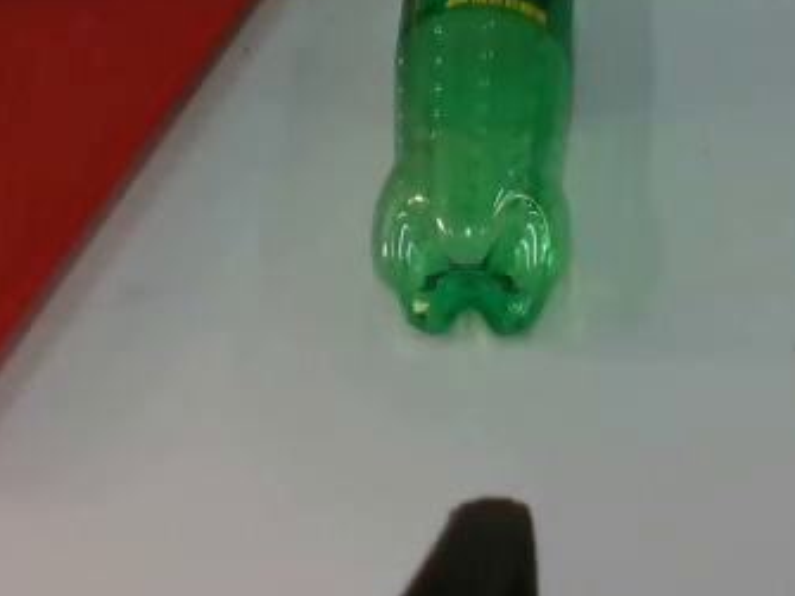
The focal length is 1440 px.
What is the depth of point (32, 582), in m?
0.420
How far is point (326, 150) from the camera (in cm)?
52.4
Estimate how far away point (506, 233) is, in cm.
44.3
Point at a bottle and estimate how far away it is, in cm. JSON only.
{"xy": [471, 222], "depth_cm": 44.1}
